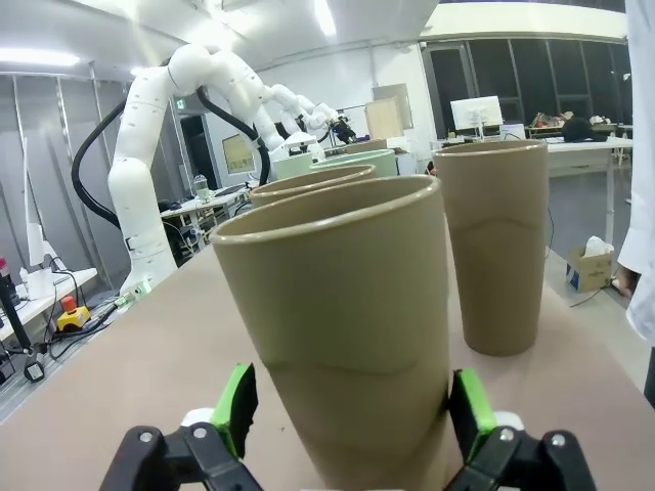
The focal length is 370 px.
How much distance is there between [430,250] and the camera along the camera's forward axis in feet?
0.298

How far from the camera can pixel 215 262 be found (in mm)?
711

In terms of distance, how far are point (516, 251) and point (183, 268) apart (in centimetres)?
65.0

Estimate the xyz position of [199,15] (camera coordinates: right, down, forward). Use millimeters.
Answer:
(-1350, -2568, 3110)

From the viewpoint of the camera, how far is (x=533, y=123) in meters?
5.142

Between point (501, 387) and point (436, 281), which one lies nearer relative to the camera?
point (436, 281)

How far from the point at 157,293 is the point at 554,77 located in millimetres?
6731

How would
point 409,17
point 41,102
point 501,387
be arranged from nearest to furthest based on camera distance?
point 501,387
point 41,102
point 409,17

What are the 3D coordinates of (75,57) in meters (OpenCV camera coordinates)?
(-2.817, -2.253, 2.962)

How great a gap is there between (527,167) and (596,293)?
83.73 inches

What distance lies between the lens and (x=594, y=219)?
2.737 meters

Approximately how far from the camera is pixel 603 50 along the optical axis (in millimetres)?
4308

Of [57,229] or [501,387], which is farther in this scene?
[57,229]

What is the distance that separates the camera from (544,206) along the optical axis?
0.755ft

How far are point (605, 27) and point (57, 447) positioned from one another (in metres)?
7.316

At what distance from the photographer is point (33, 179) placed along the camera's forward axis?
2.775 metres

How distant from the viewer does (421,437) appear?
111 mm

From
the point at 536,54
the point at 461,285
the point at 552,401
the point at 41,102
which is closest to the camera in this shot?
the point at 552,401

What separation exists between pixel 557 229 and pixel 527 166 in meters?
3.079

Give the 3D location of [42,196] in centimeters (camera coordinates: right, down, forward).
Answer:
(-289.6, -63.2, 290.2)

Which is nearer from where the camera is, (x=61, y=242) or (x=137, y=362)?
(x=137, y=362)

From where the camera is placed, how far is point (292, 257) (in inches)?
3.19

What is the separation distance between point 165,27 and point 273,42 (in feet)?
6.105
